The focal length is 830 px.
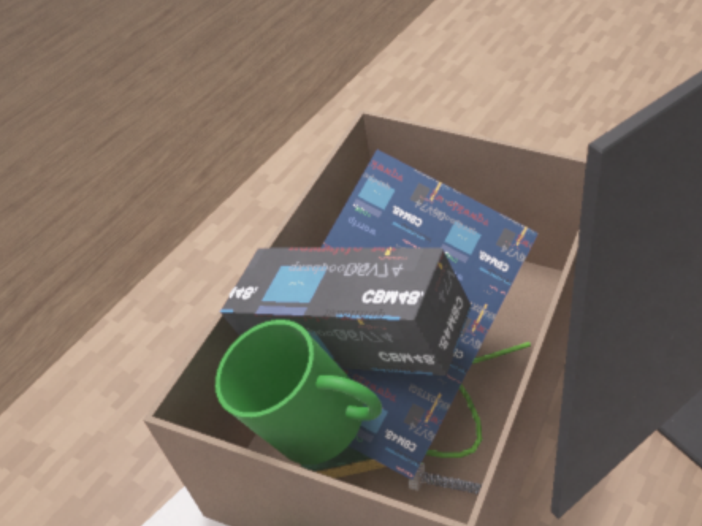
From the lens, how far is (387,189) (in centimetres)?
73.6

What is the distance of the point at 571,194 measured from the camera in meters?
0.807

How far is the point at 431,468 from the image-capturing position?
2.533 feet

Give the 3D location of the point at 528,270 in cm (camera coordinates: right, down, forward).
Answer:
(19.6, 0.8, 90.7)

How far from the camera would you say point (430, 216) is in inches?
28.72

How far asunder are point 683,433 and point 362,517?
327 millimetres

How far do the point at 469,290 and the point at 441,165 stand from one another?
192 millimetres

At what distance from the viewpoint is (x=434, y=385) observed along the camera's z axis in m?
0.705

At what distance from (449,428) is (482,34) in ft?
2.153

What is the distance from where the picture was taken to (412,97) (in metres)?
1.134

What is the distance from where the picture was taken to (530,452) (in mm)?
742

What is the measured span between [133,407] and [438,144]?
0.398 metres

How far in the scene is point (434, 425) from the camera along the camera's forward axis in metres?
0.700

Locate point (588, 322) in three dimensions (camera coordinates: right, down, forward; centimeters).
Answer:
(12.1, 3.1, 41.6)

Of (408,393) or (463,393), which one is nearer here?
(408,393)
